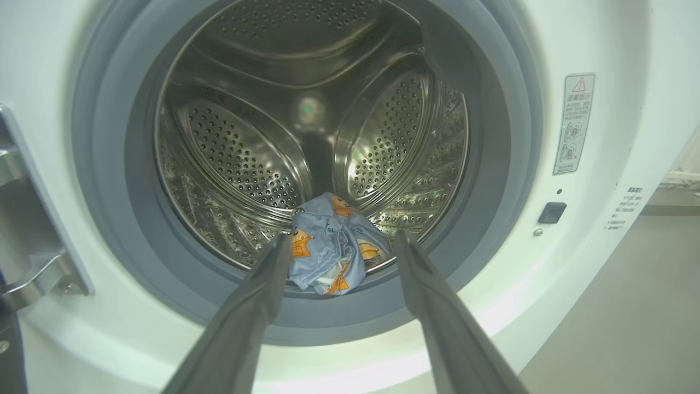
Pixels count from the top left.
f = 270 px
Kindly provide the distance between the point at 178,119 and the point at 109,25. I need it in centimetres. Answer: 38.6 centimetres.
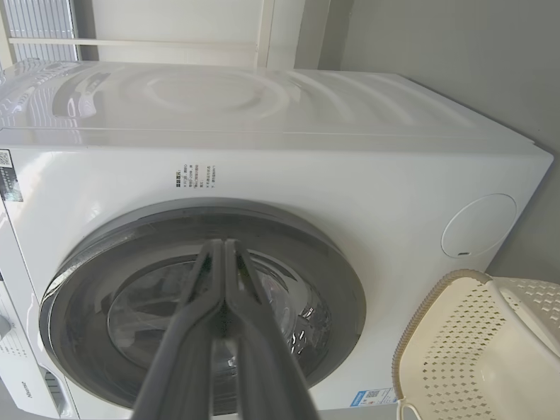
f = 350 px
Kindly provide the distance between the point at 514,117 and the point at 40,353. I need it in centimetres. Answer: 83.7 centimetres.
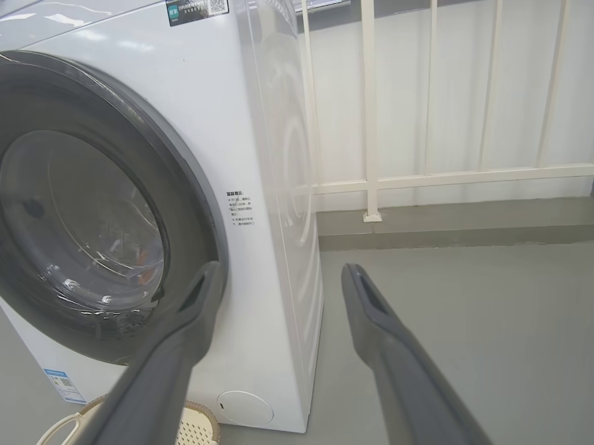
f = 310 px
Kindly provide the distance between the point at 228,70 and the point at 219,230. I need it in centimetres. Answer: 17.9 centimetres.
